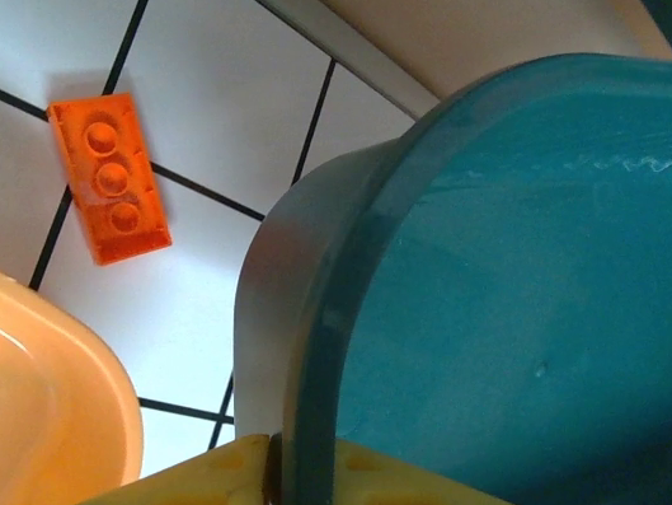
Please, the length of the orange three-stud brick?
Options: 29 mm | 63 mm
63 mm
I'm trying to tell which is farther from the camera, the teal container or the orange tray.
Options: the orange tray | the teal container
the orange tray
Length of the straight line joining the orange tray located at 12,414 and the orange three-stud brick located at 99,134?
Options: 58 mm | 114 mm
114 mm
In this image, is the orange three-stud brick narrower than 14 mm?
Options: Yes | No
No
